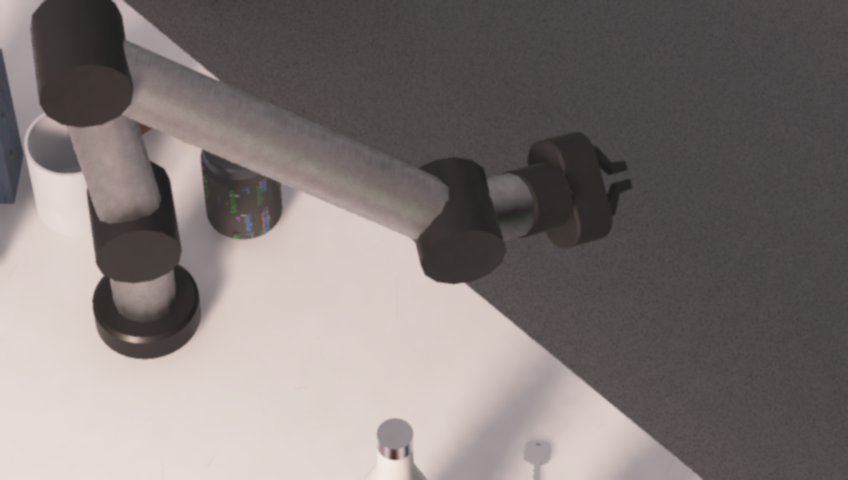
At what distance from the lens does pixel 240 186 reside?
221.8 cm

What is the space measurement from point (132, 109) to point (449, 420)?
45.1cm

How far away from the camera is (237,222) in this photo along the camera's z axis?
226.2 cm

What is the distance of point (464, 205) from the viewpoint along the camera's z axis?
2037 millimetres

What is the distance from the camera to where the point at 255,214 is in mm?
2256

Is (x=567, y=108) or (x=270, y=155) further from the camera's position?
(x=567, y=108)

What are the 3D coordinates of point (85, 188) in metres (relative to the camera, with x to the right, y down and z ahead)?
(-0.327, -0.050, 2.236)

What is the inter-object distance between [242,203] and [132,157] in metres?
0.249

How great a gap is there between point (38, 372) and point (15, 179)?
0.227m

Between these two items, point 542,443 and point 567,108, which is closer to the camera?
point 542,443

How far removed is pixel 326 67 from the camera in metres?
3.369

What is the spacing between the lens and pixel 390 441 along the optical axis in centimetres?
187.7

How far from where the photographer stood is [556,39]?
340.5cm

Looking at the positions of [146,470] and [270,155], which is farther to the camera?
[146,470]

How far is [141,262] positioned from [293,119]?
21.7 centimetres

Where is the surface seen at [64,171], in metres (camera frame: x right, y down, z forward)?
(-0.363, -0.069, 2.337)

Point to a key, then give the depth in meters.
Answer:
(537, 455), 2.138 meters

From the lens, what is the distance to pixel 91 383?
7.174 ft
